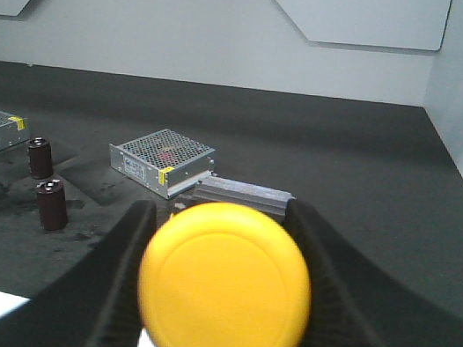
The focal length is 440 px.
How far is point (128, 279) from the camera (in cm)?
8.6
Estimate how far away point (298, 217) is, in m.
0.104
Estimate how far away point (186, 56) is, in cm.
104.9
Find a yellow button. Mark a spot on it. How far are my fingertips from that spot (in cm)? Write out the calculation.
Where the fingertips would meet: pixel (221, 232), depth ≈ 12.0 cm
Yellow button: pixel (224, 276), depth ≈ 9.4 cm
Ahead = object depth − fingertip depth = 9.4 − 12.0 = -2.6 cm
Right of the fingertips ≈ 0.1 cm
Down from the fingertips ≈ 0.3 cm
Total distance = √(ahead² + right² + down²) = √((-2.6)² + 0.1² + 0.3²) = 2.6 cm
